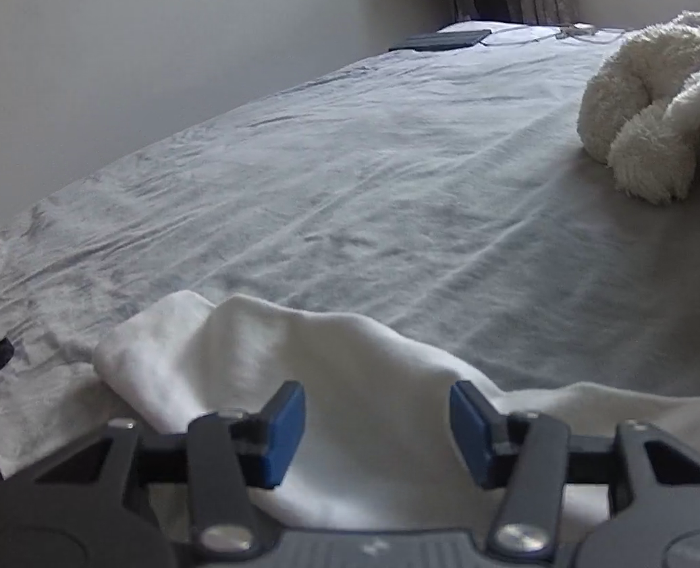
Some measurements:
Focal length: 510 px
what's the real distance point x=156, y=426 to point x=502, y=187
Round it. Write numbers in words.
Eleven inches
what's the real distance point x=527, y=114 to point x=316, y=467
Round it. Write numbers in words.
Nineteen inches
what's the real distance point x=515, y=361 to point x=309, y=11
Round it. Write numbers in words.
Seventy-four inches
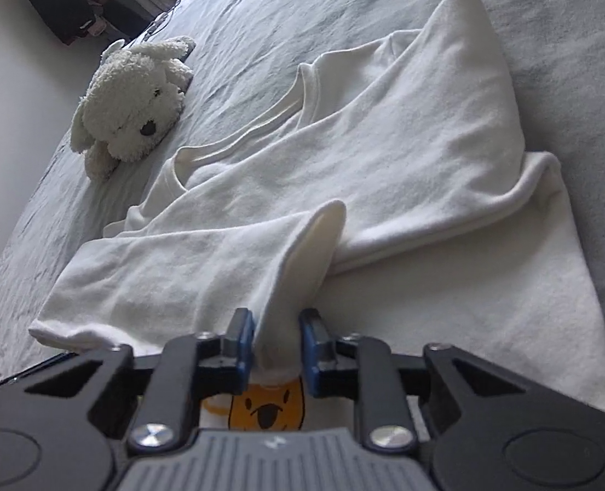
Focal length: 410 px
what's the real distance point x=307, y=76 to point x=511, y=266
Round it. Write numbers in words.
Eight inches
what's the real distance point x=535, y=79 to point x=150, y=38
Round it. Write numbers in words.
Fifty-four inches
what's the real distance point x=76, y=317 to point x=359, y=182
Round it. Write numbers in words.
Ten inches
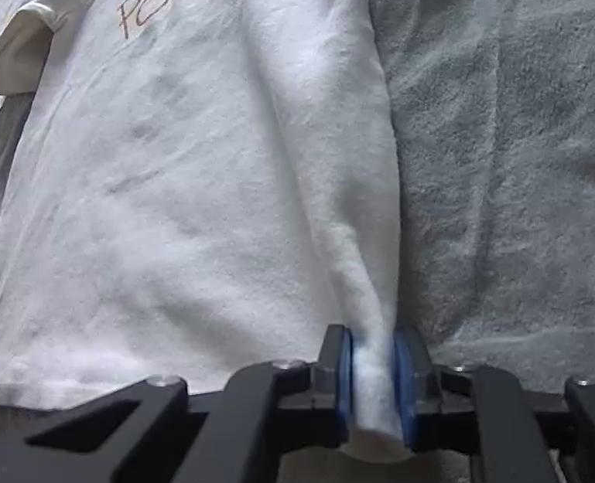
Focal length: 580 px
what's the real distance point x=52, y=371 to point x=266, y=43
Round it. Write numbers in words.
Seven inches
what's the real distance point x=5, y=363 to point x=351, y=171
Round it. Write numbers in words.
Ten inches
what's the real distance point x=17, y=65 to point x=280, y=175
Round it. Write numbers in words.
Sixteen inches
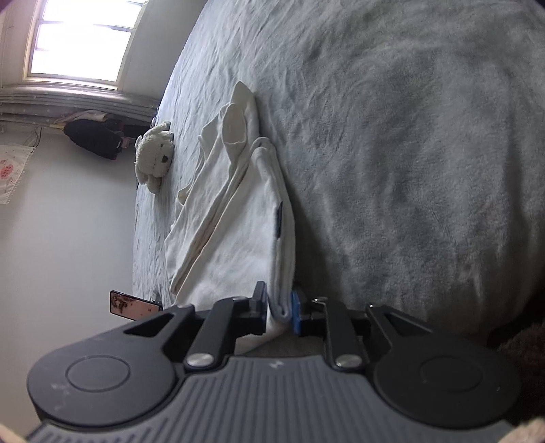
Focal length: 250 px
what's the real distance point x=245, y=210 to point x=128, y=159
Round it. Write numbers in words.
One hundred twelve inches
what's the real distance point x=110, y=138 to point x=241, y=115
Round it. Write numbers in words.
One hundred four inches
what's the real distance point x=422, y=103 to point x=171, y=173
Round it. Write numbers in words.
Twenty-six inches
